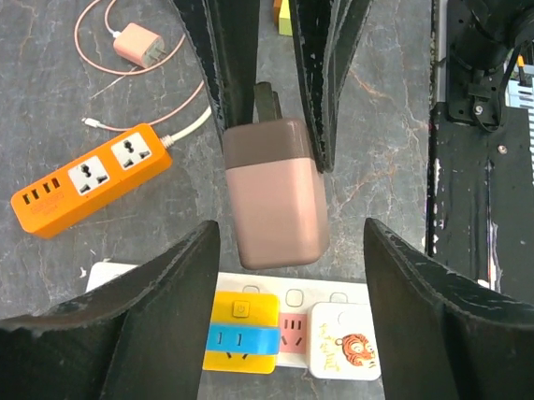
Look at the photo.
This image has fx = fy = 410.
Can you estimate how wide the orange power strip actually is? Measure in inches. Number only.

2.3

The orange power strip is how far from the camera? Measure in inches. Number only.

16.1

Please work out how wide the plug at [138, 45] is. Measure in inches. Number only.

2.1

How far away from the viewer does the plug at [138, 45] sit? Measure in inches. Number only.

19.2

